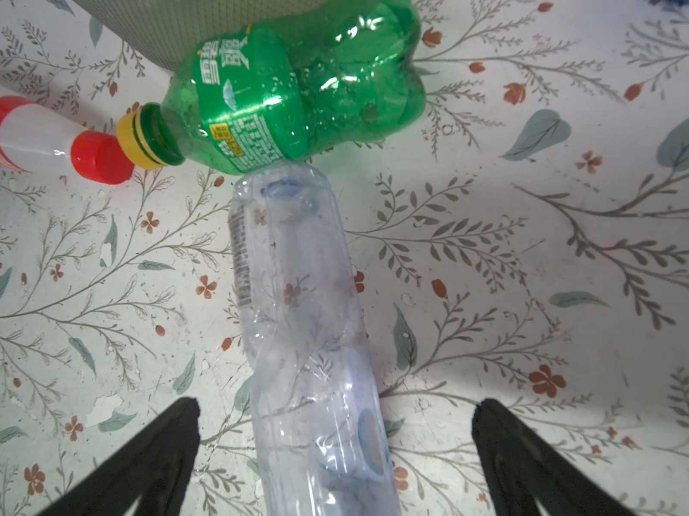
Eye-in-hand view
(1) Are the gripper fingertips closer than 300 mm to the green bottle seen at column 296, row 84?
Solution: Yes.
